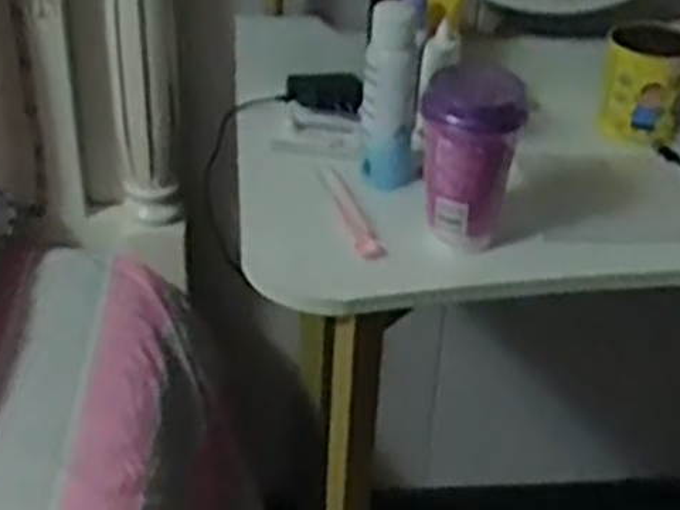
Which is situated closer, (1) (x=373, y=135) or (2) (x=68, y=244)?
(1) (x=373, y=135)

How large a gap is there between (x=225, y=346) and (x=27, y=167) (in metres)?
0.291

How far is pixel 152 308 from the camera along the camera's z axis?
1.176 metres

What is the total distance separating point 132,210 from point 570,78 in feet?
1.575

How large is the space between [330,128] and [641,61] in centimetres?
29.0

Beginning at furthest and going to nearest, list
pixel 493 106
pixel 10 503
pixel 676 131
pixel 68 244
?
pixel 68 244 → pixel 676 131 → pixel 10 503 → pixel 493 106

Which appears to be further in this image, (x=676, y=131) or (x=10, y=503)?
(x=676, y=131)

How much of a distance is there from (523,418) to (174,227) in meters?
0.565

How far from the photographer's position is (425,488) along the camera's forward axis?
62.71 inches

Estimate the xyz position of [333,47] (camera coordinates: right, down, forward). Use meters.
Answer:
(-0.006, -0.200, 1.080)

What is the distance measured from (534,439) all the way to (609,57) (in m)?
0.669

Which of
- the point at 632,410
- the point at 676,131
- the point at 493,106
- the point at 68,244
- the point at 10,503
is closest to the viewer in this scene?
the point at 493,106

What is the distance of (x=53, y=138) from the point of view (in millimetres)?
1170

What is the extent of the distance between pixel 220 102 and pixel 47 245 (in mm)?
254

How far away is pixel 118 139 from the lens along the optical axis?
1164 millimetres

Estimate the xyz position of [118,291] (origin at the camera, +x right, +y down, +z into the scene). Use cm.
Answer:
(-22.4, 3.7, 113.6)

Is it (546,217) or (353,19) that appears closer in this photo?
(546,217)

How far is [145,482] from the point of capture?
0.991 metres

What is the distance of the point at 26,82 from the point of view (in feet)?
3.703

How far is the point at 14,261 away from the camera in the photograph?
3.822 feet

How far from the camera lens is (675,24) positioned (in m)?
1.117

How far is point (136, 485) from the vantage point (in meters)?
0.979

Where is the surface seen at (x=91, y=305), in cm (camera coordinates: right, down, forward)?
(-24.6, 5.0, 111.1)
